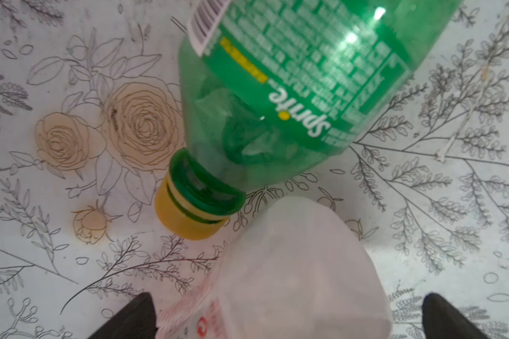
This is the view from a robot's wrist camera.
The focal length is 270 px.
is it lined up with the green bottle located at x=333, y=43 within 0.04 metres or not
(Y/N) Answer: N
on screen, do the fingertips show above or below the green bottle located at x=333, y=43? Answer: below
